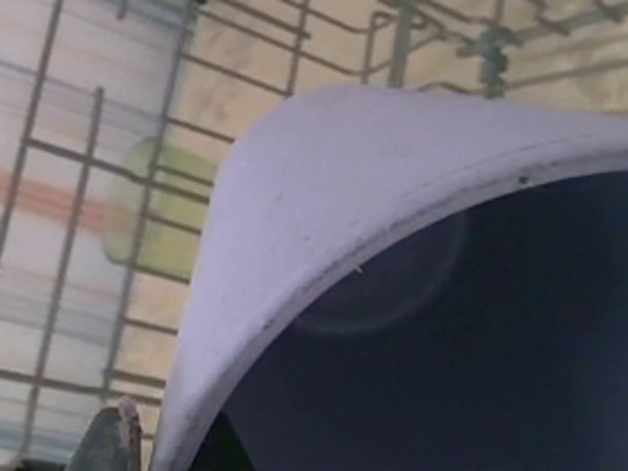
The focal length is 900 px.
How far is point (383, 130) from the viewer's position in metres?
0.108

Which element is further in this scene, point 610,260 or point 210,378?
point 610,260

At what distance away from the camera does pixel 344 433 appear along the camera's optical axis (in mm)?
167

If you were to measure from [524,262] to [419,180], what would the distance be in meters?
0.109

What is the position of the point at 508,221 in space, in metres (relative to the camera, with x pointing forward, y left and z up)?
(0.184, -0.037, 0.003)

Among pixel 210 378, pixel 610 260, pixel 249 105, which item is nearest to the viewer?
pixel 210 378

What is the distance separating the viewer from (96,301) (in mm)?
886

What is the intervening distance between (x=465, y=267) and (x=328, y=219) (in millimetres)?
118

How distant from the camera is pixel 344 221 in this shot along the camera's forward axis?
77 millimetres

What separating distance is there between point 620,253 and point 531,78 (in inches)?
14.37

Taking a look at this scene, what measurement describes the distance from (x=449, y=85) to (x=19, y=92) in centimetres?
47.1

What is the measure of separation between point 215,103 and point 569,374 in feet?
2.216

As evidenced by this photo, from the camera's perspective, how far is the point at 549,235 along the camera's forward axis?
0.173m

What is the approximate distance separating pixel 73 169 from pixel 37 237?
0.078 m

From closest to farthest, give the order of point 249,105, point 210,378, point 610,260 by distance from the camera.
point 210,378, point 610,260, point 249,105

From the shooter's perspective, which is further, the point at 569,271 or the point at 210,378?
the point at 569,271

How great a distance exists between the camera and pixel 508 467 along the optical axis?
16.1cm

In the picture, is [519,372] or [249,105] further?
[249,105]

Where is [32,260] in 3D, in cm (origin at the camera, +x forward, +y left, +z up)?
(84.7, 27.2, -2.6)

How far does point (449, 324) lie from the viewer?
19.0 centimetres

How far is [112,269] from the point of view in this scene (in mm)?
895

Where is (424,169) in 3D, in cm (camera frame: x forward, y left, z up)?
(8.0, -0.9, 0.6)

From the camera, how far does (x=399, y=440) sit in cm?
16.9
